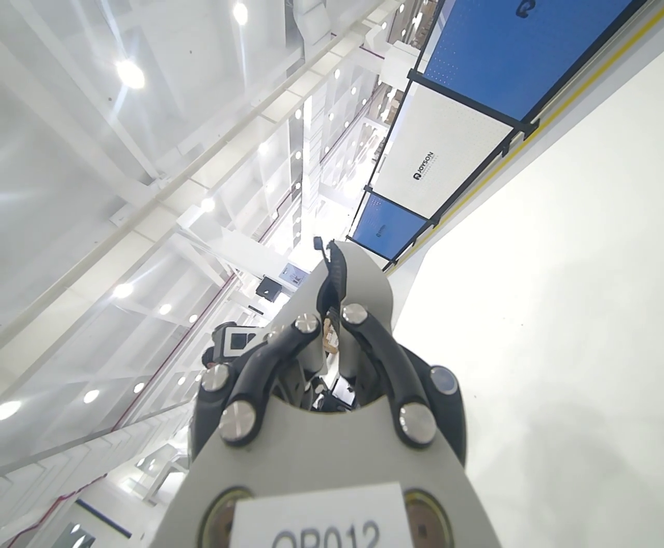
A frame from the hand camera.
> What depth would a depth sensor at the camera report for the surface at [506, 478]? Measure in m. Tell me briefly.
The surface at [506, 478] has a depth from the camera of 0.18 m.
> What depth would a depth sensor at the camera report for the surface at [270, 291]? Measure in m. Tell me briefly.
The surface at [270, 291] has a depth from the camera of 4.57 m.
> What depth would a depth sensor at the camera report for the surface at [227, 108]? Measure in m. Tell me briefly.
The surface at [227, 108] has a depth from the camera of 4.13 m.
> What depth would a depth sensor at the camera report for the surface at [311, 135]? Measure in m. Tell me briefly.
The surface at [311, 135] has a depth from the camera of 5.61 m.
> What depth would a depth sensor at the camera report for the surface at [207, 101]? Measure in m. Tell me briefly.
The surface at [207, 101] has a depth from the camera of 3.77 m.
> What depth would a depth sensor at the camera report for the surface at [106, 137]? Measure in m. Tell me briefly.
The surface at [106, 137] has a depth from the camera of 2.89 m.
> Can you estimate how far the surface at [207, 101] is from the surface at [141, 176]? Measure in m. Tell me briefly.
Straight-line distance, the surface at [141, 176] to the surface at [207, 101]: 1.61 m.
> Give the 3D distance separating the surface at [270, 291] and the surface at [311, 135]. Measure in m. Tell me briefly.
The real-world distance between the surface at [270, 291] and the surface at [311, 135] is approximately 3.84 m.
